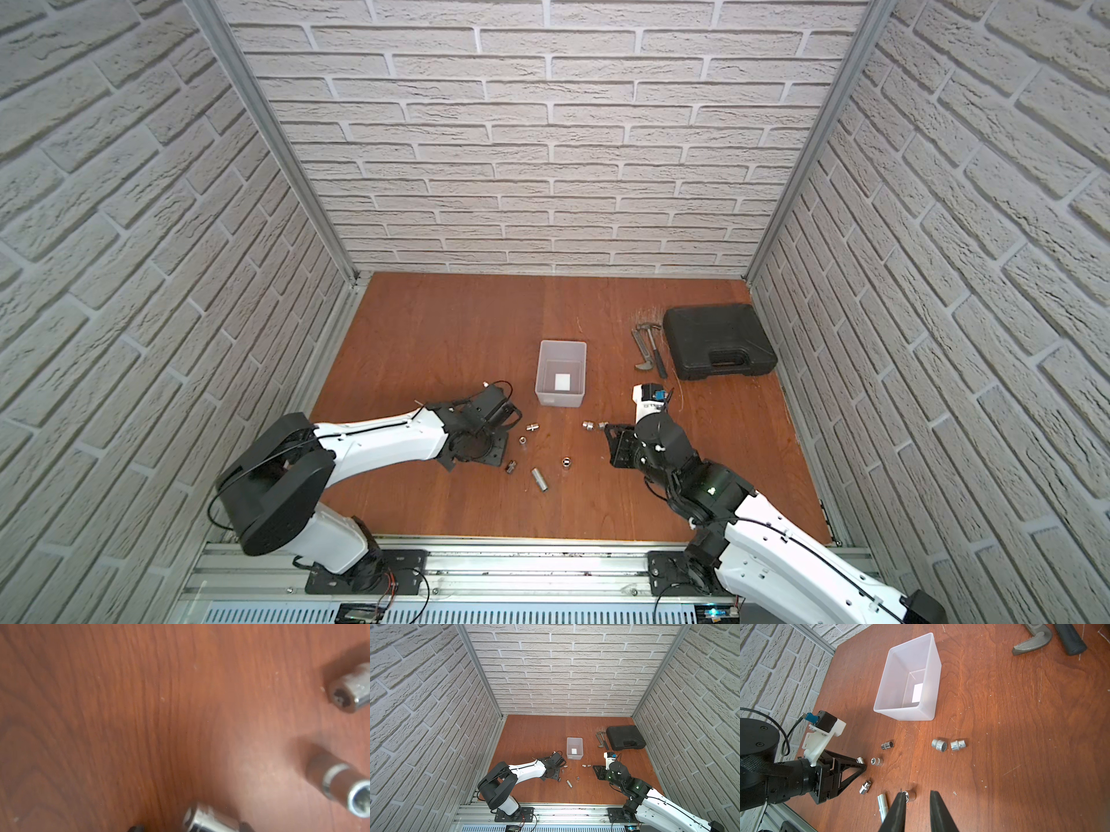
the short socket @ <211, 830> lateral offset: 0.9 cm to the right.
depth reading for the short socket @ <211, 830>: 8.8 cm.
